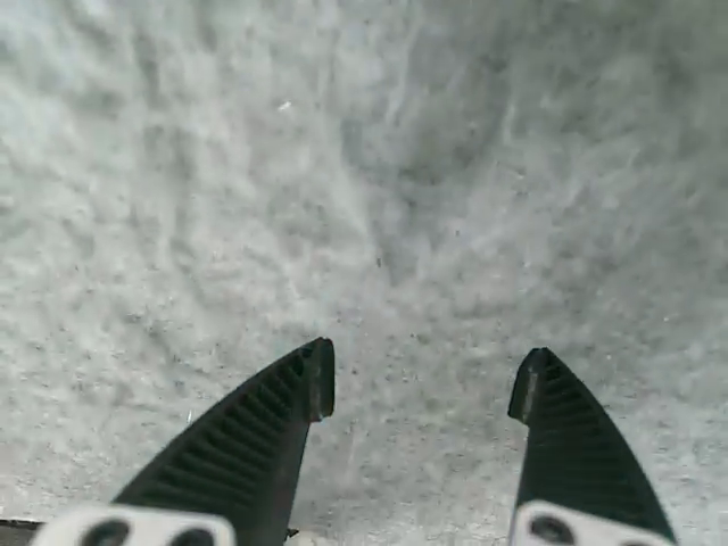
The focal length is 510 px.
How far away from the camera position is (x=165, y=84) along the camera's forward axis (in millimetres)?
115

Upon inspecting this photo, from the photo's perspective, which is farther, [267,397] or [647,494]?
[267,397]

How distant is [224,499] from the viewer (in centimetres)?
8.2

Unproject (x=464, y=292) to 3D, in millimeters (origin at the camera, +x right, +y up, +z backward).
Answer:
(26, -6, -146)

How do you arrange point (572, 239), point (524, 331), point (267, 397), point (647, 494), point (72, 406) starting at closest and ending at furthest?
point (647, 494) → point (267, 397) → point (572, 239) → point (524, 331) → point (72, 406)

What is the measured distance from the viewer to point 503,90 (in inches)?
4.26

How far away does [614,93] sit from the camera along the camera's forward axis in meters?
0.106

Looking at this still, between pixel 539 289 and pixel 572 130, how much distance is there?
0.153 feet

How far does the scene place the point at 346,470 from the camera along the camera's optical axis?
21.7 centimetres

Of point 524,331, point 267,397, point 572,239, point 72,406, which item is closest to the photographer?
point 267,397

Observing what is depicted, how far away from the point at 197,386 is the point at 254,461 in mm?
108

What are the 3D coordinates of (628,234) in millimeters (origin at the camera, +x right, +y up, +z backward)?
(63, 10, -129)

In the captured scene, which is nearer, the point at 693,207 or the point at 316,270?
the point at 693,207

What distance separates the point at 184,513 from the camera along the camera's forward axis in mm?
76

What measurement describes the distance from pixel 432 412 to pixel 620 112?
0.117 m

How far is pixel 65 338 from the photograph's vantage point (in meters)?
0.180

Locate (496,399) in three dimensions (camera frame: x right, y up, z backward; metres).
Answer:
(0.042, -0.043, -0.177)

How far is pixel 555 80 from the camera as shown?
10.6 centimetres

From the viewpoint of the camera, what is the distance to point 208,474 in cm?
8.5

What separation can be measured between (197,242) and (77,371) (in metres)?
0.090

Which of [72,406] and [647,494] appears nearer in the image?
[647,494]

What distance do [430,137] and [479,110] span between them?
0.012m

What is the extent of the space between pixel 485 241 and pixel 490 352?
0.043 m
